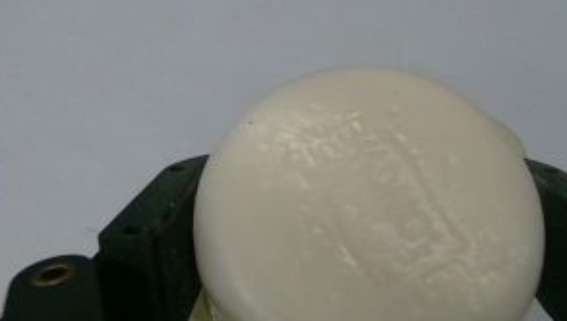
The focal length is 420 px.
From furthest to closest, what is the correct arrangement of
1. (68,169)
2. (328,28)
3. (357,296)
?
1. (328,28)
2. (68,169)
3. (357,296)

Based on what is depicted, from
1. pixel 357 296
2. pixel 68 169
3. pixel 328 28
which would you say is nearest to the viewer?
pixel 357 296

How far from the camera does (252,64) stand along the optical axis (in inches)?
8.83

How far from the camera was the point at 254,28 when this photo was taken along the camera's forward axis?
0.239m

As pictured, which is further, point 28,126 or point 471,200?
point 28,126

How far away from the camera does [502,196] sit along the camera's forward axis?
0.236 ft

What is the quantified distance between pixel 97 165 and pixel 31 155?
0.119 feet

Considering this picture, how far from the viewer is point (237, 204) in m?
0.078

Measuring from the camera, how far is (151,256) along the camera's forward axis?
2.79 inches

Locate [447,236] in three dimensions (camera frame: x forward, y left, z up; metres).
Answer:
(0.069, -0.028, -0.013)

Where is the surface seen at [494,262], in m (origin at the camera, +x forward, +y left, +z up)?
(0.067, -0.035, -0.017)

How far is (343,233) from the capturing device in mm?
72

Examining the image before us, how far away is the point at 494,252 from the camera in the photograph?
0.068 meters

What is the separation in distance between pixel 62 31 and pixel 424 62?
20.9 cm

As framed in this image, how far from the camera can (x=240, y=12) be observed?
24.7 centimetres

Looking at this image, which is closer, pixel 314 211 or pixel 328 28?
pixel 314 211

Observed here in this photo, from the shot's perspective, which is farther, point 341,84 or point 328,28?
point 328,28

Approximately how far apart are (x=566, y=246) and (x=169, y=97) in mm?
190

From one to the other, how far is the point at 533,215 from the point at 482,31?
172 millimetres

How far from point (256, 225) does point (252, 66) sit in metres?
0.161

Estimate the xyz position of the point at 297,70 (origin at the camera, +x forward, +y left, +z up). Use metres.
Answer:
(0.218, -0.007, 0.046)

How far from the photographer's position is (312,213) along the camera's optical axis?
0.243ft

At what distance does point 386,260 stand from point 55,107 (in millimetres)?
214
